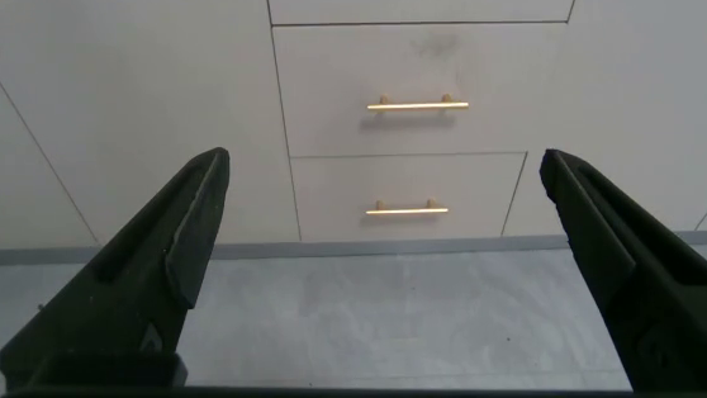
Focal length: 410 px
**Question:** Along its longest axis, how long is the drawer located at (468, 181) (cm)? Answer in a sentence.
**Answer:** The span of the drawer located at (468, 181) along its longest direction is 43.6 cm.

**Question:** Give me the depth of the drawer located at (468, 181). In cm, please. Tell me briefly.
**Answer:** The drawer located at (468, 181) sits 80.8 cm from the camera.

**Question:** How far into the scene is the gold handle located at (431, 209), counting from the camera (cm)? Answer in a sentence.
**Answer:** In camera coordinates, the gold handle located at (431, 209) has a depth of 84.1 cm.

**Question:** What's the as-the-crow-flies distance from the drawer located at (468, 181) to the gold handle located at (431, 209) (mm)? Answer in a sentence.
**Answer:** The 3D distance between the drawer located at (468, 181) and the gold handle located at (431, 209) comes to 94 mm.

